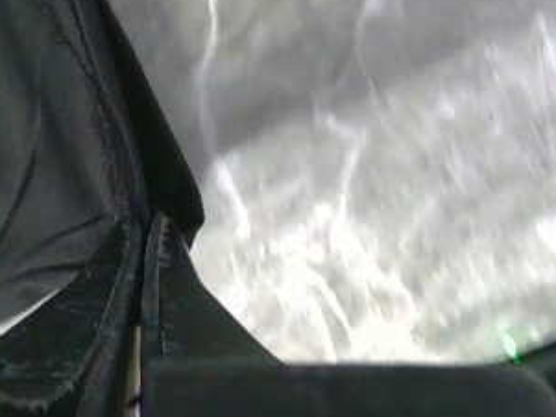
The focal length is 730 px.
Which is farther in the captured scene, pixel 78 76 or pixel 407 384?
pixel 78 76

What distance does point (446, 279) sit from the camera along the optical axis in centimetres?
18.7

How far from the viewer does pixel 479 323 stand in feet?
0.651

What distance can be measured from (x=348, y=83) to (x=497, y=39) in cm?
2.9

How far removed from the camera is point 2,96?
0.148 meters

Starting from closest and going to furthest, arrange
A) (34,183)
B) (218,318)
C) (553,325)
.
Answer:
1. (218,318)
2. (34,183)
3. (553,325)

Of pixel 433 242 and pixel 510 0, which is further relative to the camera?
pixel 433 242

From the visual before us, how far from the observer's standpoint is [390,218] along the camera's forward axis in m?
0.174

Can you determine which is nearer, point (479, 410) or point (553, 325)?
point (479, 410)

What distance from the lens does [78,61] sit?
142 mm

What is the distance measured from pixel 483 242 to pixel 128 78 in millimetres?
91

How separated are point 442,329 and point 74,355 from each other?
137 mm

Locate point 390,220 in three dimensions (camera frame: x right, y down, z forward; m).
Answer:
(0.025, 0.002, 0.174)

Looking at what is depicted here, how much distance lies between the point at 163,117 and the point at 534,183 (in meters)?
0.082

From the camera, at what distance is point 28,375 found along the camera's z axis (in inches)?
2.83

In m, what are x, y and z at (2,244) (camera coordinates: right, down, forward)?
(-0.068, 0.009, 0.175)

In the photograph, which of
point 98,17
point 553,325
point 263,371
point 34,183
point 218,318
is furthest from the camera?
point 553,325

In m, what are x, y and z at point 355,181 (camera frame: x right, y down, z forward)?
(0.017, -0.006, 0.166)

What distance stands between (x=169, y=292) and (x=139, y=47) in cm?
5.9

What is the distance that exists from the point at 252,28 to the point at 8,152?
0.206ft

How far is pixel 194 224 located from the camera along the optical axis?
6.75 inches

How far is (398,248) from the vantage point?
0.180 m

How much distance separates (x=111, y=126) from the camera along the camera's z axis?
5.99 inches
